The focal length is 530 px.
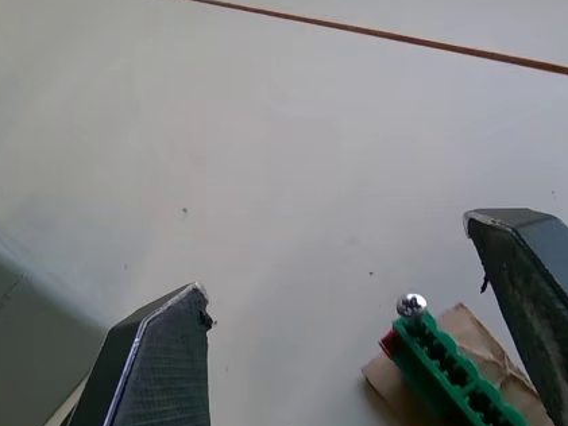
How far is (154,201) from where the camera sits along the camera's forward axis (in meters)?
0.20

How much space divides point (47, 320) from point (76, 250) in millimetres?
57

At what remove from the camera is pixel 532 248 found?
7.4 cm

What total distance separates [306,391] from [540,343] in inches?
2.96

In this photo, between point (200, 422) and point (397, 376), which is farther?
point (397, 376)

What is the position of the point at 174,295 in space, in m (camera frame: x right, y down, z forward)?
(-0.020, 0.015, 0.098)

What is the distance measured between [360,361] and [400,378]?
0.01 metres

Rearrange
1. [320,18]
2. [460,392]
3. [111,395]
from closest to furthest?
[111,395], [460,392], [320,18]

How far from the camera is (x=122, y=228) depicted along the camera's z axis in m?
0.20

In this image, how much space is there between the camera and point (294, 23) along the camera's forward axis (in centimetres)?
23.6

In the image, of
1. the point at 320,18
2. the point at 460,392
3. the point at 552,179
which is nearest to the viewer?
the point at 460,392

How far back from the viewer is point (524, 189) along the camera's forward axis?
15.0 cm

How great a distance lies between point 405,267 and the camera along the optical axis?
0.486ft

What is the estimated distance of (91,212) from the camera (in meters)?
0.21

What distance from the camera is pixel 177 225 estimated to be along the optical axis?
189 mm

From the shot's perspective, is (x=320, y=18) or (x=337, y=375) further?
(x=320, y=18)

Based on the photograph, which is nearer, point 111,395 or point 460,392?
point 111,395

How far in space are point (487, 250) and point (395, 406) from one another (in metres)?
0.05

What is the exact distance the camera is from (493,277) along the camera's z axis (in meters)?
0.09

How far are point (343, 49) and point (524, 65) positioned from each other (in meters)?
0.07

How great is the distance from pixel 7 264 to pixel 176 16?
183mm

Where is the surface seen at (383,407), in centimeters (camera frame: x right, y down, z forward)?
(2.5, 4.9, 12.9)

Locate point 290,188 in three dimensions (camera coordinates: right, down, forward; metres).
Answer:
(0.002, -0.008, 0.181)
